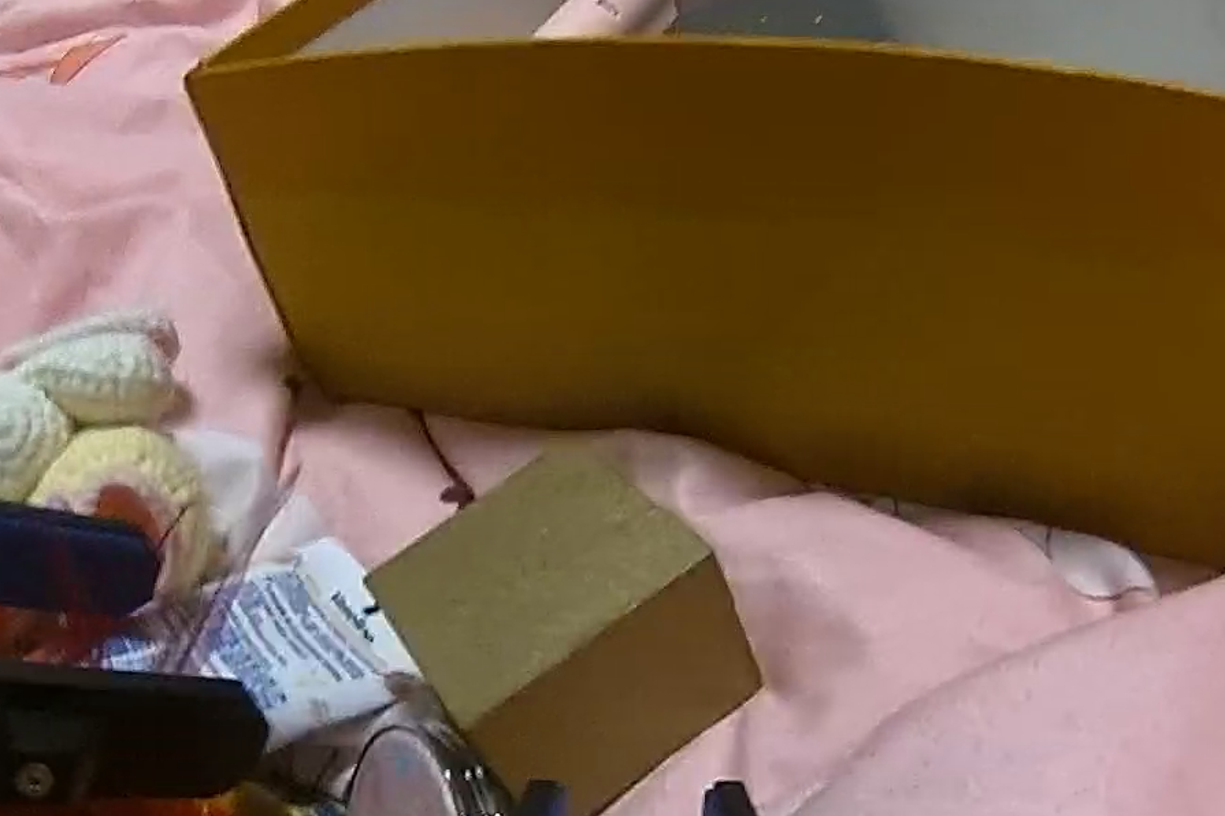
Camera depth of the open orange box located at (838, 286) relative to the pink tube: closer.
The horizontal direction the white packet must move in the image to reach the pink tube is right.
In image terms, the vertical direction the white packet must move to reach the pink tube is up.
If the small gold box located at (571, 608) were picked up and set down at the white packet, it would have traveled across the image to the left.
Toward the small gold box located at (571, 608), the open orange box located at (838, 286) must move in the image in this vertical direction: down.
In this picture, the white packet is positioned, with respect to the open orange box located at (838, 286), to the left.
